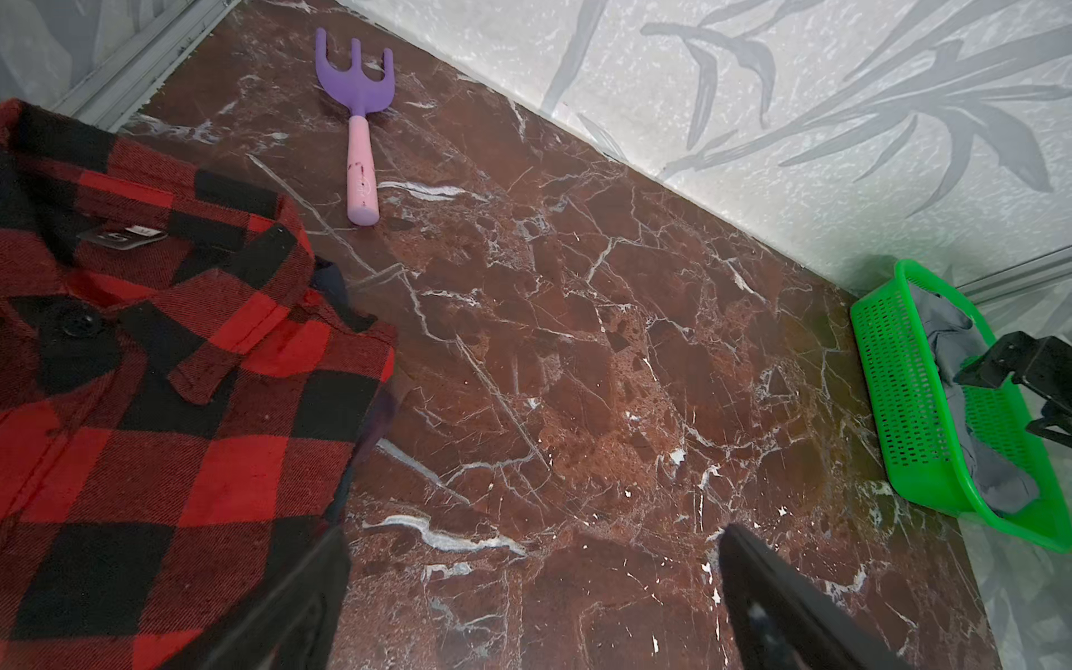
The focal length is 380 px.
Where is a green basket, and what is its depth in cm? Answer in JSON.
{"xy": [917, 434], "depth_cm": 50.6}
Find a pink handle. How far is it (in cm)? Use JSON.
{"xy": [363, 207], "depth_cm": 32.4}
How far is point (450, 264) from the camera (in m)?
0.366
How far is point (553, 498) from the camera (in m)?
0.328
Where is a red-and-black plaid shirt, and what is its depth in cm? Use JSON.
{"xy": [191, 382], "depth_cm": 19.0}
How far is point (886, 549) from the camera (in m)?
0.491
